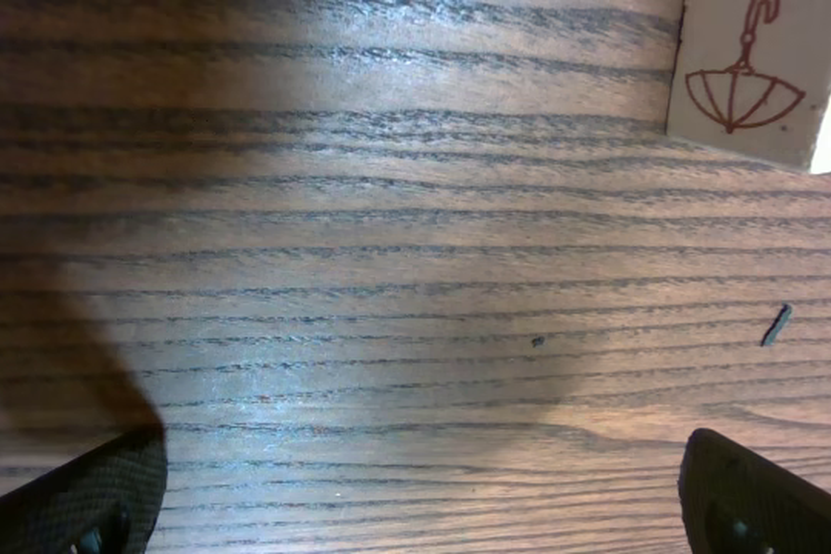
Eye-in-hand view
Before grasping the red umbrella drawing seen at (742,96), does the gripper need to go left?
No.
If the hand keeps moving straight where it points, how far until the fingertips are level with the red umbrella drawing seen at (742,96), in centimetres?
About 1.6 cm.
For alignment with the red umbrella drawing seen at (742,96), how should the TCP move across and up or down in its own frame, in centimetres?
5.5 cm right; 6.3 cm up.
